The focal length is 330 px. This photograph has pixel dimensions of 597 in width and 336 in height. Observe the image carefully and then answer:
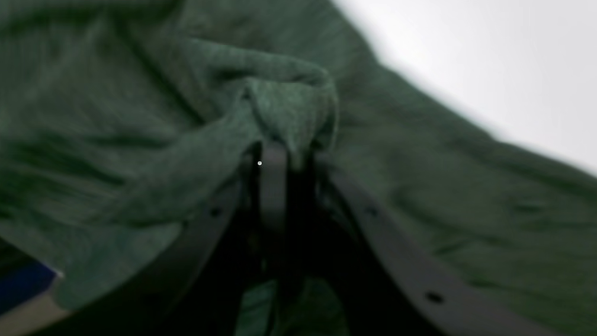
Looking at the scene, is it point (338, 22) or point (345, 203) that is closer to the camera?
point (345, 203)

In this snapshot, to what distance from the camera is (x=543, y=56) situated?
0.14 meters

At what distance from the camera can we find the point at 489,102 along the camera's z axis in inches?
5.86

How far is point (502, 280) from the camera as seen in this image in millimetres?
150

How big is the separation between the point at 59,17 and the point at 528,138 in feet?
0.73

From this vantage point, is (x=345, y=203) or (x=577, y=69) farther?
(x=577, y=69)

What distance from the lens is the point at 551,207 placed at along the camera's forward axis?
0.14 meters

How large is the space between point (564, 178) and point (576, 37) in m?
0.06

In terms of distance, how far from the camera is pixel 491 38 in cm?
14.6

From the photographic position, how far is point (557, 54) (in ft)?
0.47

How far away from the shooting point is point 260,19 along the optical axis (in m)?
0.15

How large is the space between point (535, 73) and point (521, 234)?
7.4 centimetres

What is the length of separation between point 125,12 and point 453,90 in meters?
0.15

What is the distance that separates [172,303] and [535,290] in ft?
0.55

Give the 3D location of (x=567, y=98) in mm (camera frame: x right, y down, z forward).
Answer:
(125, -32, 146)

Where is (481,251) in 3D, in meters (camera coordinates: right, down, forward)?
(0.087, 0.040, 0.149)

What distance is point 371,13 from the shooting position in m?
0.15

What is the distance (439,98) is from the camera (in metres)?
0.15

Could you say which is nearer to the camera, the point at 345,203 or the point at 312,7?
the point at 345,203

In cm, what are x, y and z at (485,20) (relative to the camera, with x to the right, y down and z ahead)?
(8.4, -6.6, 14.5)

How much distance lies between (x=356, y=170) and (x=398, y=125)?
1.08 inches
